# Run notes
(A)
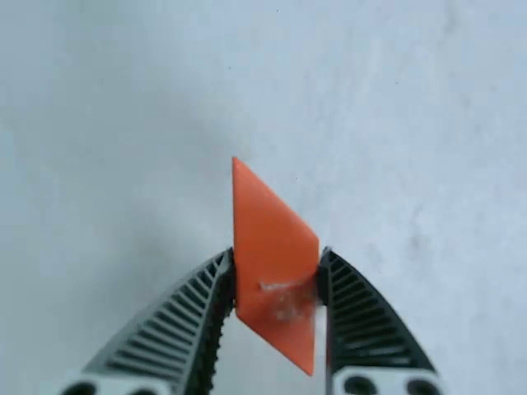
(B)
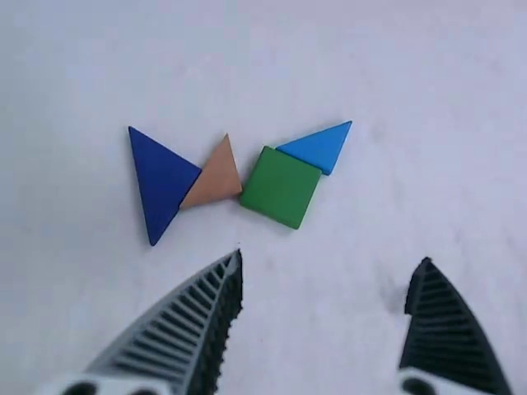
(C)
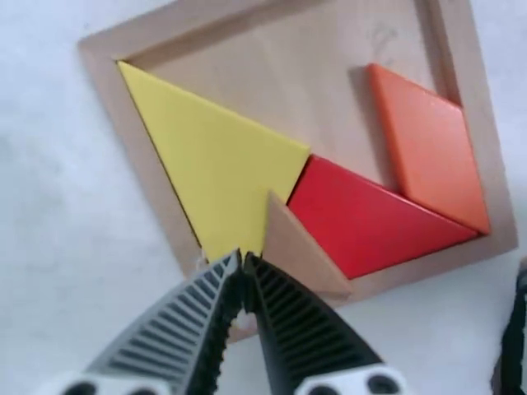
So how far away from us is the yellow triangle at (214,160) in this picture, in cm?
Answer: 12.7 cm
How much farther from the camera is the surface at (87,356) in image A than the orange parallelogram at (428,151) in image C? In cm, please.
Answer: 9.2 cm
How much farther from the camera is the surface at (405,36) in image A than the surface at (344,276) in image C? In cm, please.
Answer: 4.0 cm
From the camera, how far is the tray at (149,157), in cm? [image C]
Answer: 12.7 cm
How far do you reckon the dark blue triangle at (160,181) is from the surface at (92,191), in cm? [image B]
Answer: 3.9 cm
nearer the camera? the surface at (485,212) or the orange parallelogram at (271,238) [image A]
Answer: the orange parallelogram at (271,238)
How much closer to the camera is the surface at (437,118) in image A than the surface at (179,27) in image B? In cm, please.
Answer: 4.6 cm
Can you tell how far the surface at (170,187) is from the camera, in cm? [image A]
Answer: 20.2 cm
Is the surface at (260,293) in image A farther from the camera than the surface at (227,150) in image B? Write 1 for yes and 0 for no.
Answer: 0
